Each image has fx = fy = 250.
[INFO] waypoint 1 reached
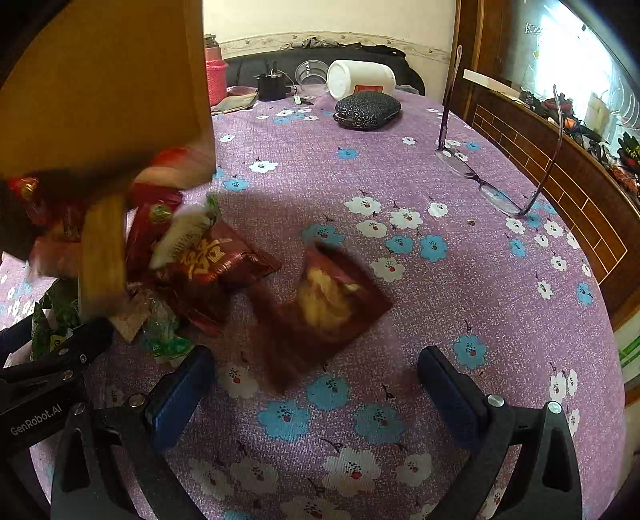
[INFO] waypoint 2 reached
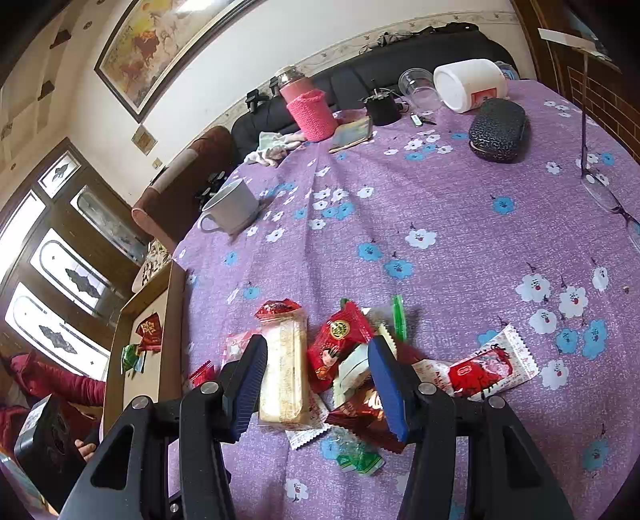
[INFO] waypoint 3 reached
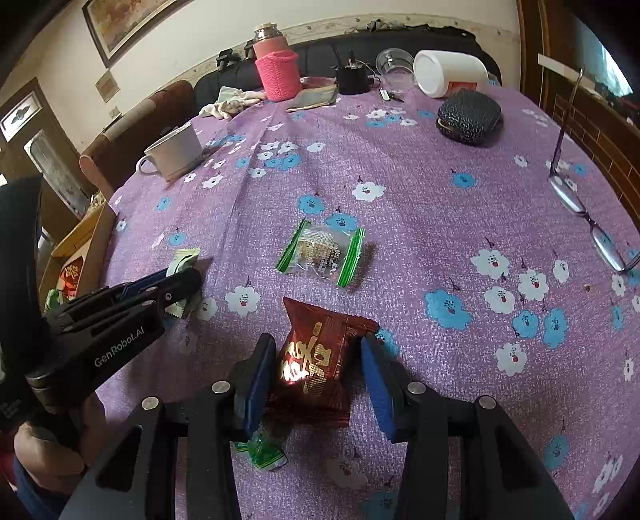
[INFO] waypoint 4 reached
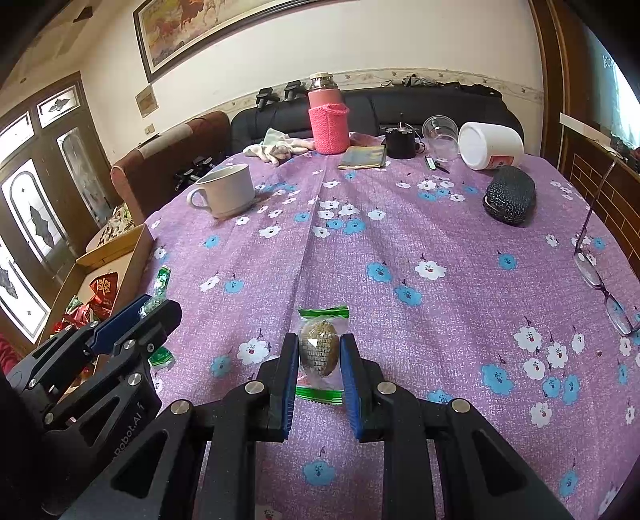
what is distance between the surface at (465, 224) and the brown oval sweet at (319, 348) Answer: roughly 230 millimetres
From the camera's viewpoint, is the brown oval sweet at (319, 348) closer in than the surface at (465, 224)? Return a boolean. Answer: true
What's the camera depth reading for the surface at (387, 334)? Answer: roughly 171 millimetres
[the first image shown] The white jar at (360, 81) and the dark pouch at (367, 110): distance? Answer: roughly 143 millimetres
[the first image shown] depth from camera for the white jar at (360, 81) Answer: roughly 320 millimetres
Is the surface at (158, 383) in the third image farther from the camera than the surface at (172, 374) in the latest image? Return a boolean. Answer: false
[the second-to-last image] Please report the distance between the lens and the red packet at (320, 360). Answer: roughly 102 millimetres
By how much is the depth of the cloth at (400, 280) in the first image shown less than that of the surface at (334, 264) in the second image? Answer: 96 millimetres
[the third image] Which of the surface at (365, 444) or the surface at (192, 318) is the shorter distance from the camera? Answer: the surface at (365, 444)
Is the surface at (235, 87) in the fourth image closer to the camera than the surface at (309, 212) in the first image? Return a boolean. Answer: false
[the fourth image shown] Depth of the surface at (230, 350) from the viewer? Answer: roughly 186 millimetres
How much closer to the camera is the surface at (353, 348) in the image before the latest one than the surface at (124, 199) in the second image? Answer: 2405 millimetres
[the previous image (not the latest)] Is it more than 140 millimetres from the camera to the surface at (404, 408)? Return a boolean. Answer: false
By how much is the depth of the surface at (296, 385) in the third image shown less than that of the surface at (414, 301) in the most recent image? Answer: 88 millimetres
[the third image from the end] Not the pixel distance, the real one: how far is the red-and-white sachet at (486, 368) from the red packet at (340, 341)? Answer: roughly 91 millimetres
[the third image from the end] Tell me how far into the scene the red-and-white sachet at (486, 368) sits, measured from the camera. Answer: roughly 101 millimetres
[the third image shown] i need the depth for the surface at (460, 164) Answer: roughly 185 millimetres
